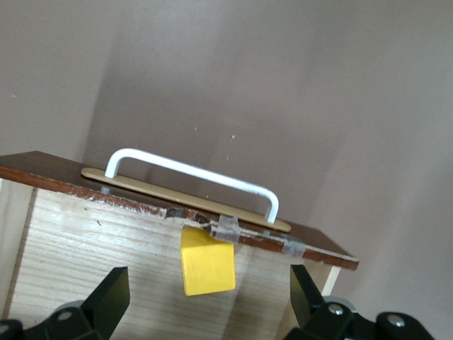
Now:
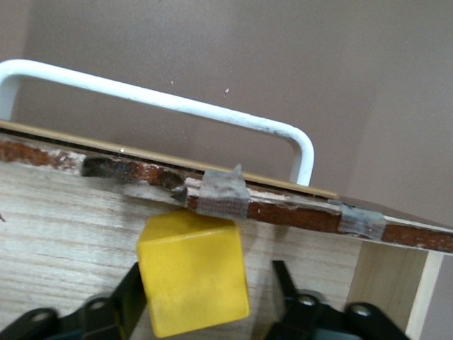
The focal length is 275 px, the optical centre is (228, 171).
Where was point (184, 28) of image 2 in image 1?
[207, 92]
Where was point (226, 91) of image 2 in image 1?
[233, 137]
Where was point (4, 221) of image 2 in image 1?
[100, 225]
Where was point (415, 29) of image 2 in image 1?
[372, 103]
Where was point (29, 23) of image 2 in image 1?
[101, 82]
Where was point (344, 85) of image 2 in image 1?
[317, 138]
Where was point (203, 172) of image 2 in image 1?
[218, 215]
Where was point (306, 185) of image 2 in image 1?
[272, 222]
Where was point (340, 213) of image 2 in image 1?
[283, 244]
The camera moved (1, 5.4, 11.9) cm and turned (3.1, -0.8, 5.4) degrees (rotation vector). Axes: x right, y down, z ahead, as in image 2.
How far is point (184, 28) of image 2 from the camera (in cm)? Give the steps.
In image 1: (207, 92)
Lens distortion: small
With the camera's turn undone = (207, 92) rotated by (-3.1, 0.8, -5.4) degrees = (205, 110)
Shift in y = 110 - 28 = 82 px
Pixels from centre = 110 - 171 = -61 px
Depth = (focal length * move down - pixels from centre * move ahead) / shift = (275 * 5.4 - (-61) * 11.9) / 82 = (1485 - (-725.9)) / 82 = 2210.9 / 82 = 27.0 cm
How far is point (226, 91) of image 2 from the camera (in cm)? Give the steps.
In image 1: (233, 137)
Lens distortion: small
With the camera's turn undone = (233, 137) rotated by (-3.1, 0.8, -5.4) degrees = (234, 151)
Shift in y = 151 - 91 = 60 px
Pixels from centre = 151 - 171 = -20 px
Depth = (focal length * move down - pixels from centre * move ahead) / shift = (275 * 5.4 - (-20) * 11.9) / 60 = (1485 - (-238)) / 60 = 1723 / 60 = 28.7 cm
